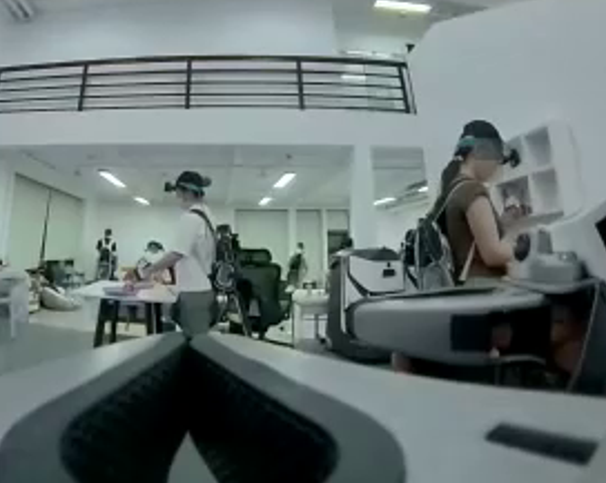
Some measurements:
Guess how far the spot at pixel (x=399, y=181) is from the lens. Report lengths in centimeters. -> 705.7 cm
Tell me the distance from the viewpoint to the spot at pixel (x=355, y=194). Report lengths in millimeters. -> 4411 mm
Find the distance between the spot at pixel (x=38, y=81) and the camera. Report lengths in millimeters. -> 3459 mm
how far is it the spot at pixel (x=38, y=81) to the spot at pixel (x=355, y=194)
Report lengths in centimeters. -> 479.6 cm
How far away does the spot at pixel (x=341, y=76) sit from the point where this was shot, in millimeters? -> 4575 mm
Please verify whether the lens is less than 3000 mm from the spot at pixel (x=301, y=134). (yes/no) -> no
